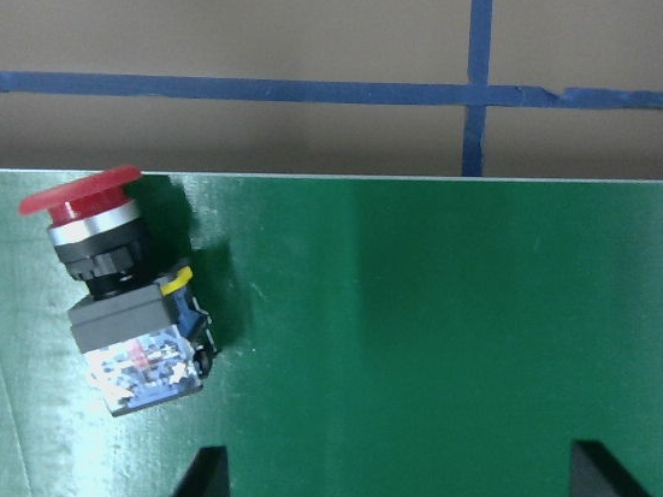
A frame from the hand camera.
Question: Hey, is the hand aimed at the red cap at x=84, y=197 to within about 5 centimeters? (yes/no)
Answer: no

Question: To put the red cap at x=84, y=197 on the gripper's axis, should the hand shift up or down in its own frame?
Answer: It's up in the gripper's frame.

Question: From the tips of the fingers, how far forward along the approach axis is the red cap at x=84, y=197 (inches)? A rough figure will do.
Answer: It's 1 inch.

